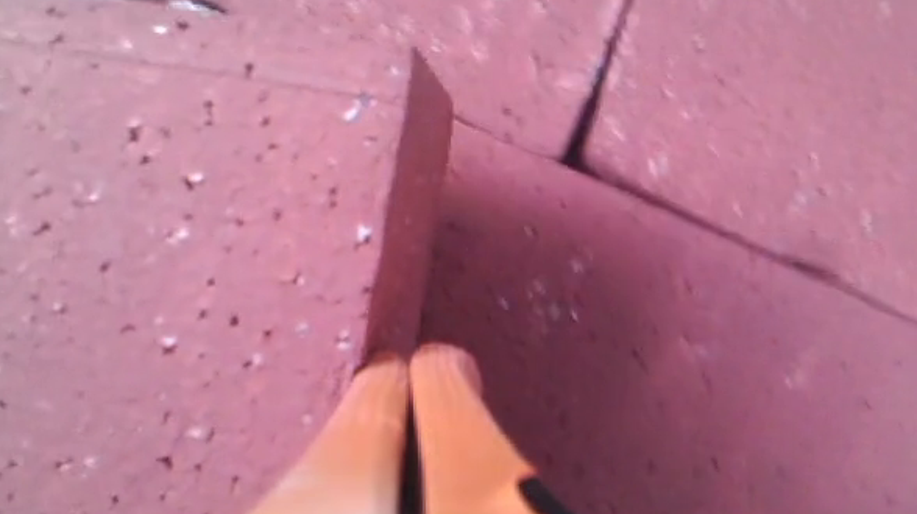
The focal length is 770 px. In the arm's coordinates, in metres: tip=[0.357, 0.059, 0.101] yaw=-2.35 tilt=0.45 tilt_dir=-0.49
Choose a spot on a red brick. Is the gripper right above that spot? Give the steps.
Red brick: at (763, 80)
Spot straight below the gripper: (446, 351)
Offset right in the picture ≈ 0.077 m
Offset up in the picture ≈ 0.069 m
Picture right, in the arm's axes = (cos(yaw), sin(yaw)) = (cos(-2.35), sin(-2.35)) = (-0.703, -0.711)
Picture up, in the arm's axes = (-sin(yaw), cos(yaw)) = (0.711, -0.703)
Move = offset right · picture right + offset up · picture up = 0.077 · (-0.703, -0.711) + 0.069 · (0.711, -0.703) = (-0.005, -0.103) m
Goal = tip + move = (0.357, 0.059) + (-0.005, -0.103) = (0.352, -0.044) m
Distance to move = √((-0.005)² + (-0.103)²) = 0.103 m
Lined up (within 0.02 m)? 0.103 ≥ 0.02, so no
